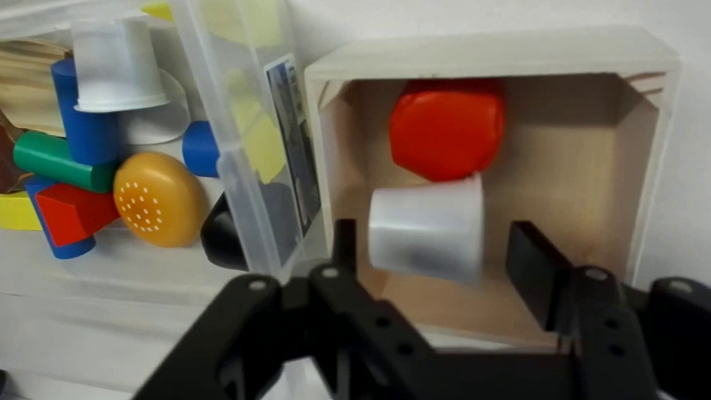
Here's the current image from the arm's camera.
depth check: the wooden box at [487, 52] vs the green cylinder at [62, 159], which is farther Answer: From the camera's viewpoint, the farther of the wooden box at [487, 52] and the green cylinder at [62, 159] is the green cylinder.
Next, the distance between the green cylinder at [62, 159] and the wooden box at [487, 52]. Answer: In the real scene, the green cylinder at [62, 159] and the wooden box at [487, 52] are separated by 10.8 inches, point to point.
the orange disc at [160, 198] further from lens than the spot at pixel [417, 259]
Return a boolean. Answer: True
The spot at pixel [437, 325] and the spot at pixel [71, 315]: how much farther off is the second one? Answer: Relative to the spot at pixel [437, 325], the spot at pixel [71, 315] is further back by 7.9 inches.
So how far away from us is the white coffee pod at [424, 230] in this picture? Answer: From the viewpoint of this photo, the white coffee pod at [424, 230] is 7.9 inches away.
